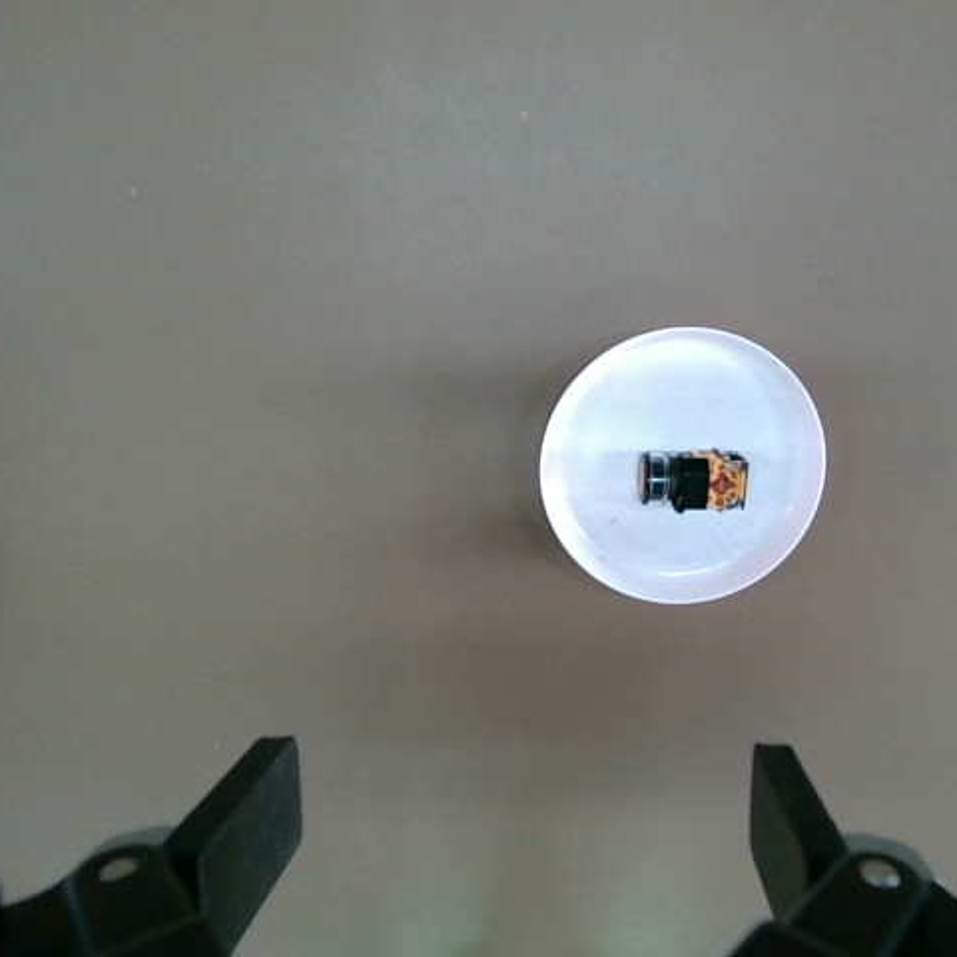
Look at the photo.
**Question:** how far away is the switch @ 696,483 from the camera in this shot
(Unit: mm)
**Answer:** 488

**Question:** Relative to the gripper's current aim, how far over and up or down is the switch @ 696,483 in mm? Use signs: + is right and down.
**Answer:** 86, -21

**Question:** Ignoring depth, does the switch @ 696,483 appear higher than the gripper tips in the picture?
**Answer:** yes

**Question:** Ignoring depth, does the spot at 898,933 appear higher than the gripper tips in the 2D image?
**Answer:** no

